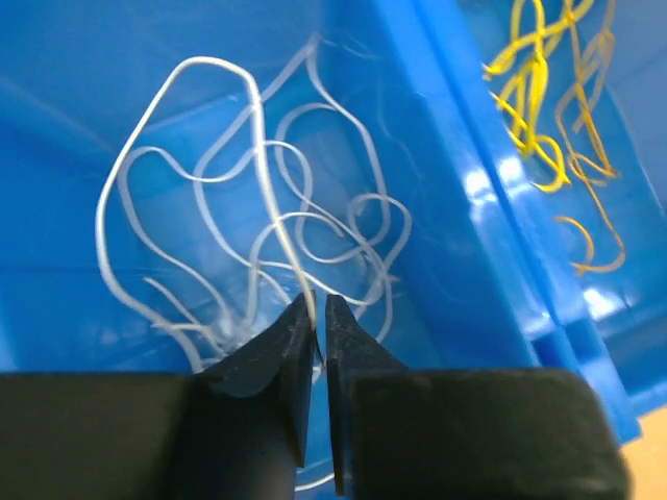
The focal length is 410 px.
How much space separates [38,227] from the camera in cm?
13.9

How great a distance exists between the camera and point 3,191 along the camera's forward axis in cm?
12.9

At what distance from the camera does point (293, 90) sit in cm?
22.6

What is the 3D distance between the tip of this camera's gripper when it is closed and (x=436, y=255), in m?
0.05

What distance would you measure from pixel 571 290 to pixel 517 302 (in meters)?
0.02

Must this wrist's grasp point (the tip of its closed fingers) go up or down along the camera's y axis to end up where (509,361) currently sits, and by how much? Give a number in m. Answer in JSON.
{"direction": "down", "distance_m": 0.018}

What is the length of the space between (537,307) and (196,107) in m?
0.19

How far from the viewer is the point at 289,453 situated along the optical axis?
0.10m

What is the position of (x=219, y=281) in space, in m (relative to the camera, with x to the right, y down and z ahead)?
(-0.063, 0.014, 0.218)

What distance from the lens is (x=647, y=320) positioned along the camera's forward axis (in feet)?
0.74

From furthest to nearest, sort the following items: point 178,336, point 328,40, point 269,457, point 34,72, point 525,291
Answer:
point 178,336
point 328,40
point 34,72
point 525,291
point 269,457

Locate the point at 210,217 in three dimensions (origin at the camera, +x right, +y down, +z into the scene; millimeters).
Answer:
(-68, -21, 220)

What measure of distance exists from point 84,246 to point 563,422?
0.582ft

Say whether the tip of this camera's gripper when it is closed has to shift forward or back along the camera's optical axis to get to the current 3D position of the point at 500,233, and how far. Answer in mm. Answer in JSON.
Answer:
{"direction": "back", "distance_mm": 33}

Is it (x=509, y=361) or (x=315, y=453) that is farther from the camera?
(x=315, y=453)

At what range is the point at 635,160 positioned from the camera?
0.751 ft

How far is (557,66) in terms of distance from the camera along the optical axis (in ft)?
0.75

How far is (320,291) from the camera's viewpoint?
21.9cm

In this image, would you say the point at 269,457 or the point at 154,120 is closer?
the point at 269,457

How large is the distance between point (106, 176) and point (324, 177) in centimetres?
11.3

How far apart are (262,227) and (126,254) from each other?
0.07 m

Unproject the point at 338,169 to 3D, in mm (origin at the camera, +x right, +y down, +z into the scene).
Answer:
(1, -48, 224)

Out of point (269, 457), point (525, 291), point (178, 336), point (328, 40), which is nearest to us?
point (269, 457)

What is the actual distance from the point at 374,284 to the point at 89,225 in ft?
0.45

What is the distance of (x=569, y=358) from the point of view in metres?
0.11

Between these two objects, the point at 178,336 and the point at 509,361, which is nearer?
the point at 509,361

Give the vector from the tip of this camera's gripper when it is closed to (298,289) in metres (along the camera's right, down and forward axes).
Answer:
(-0.014, 0.002, 0.069)
